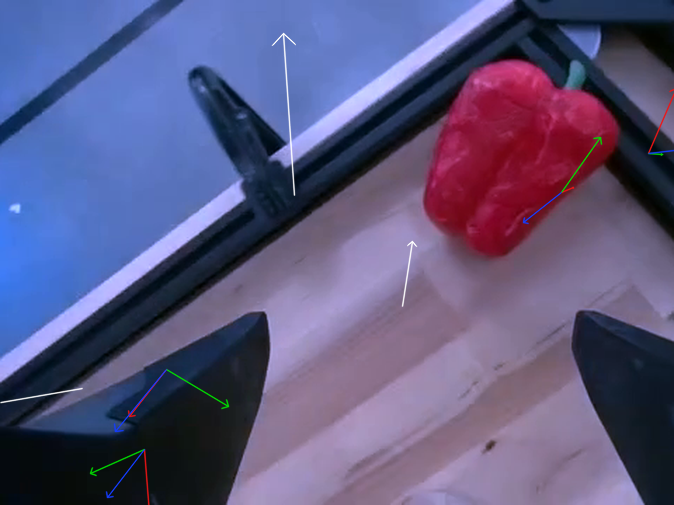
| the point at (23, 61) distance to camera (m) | 1.564 |
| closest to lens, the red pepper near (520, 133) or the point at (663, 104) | red pepper near (520, 133) |
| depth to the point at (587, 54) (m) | 0.208 |
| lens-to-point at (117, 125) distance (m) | 1.402 |
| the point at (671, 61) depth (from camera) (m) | 0.204 |
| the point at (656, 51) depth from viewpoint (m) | 0.208 |
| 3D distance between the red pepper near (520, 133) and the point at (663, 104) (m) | 0.096 |
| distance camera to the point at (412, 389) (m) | 0.217 |
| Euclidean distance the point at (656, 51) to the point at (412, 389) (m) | 0.206 |
